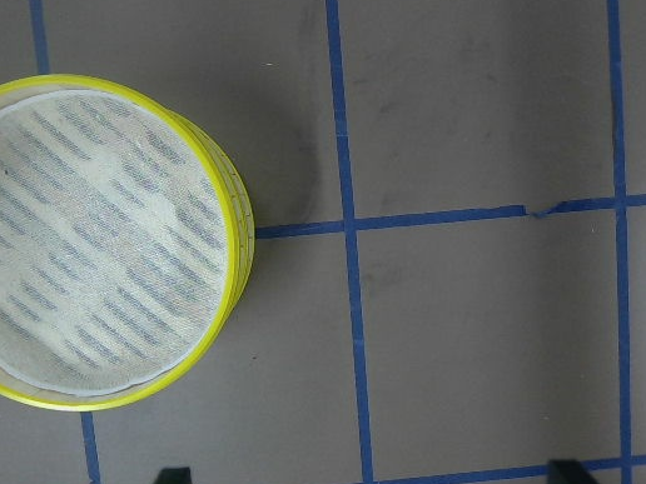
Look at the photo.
In this picture, how far from the camera is pixel column 362, row 29? (in meters) Reply in plain English. -> Around 0.489 meters.
Compared with pixel column 526, row 425, is pixel column 40, row 88 closer to the camera? -> Yes
Using depth, how far is pixel column 426, row 365 from pixel column 437, row 260? (in meters) Reply in plain English. -> I get 0.095 meters.
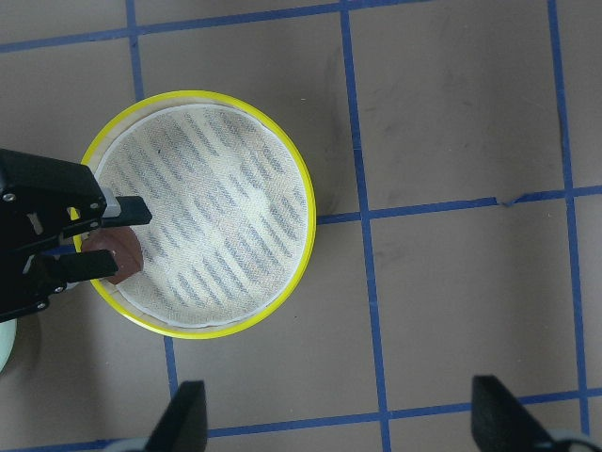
In this picture, how far from the camera is pixel column 243, row 169? (in meters) Reply in plain English. -> Around 0.419 meters.
Using depth, how far is pixel column 59, row 405 from pixel column 143, row 21? (in meters) Reply in plain English. -> I get 0.461 meters.
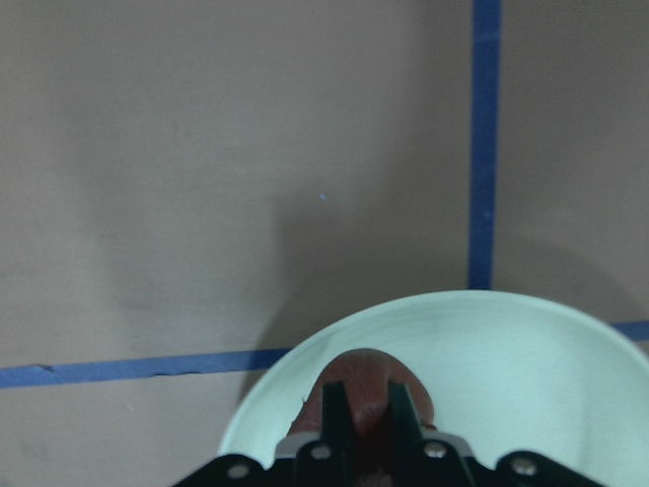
In this picture, how far from the camera is pixel column 390, row 220? (in meters) Reply in plain English. -> Around 0.184 meters.
Using depth, how far is pixel column 169, row 393 from pixel column 538, row 127? (in meters) Reply in plain English. -> I get 0.189 meters.
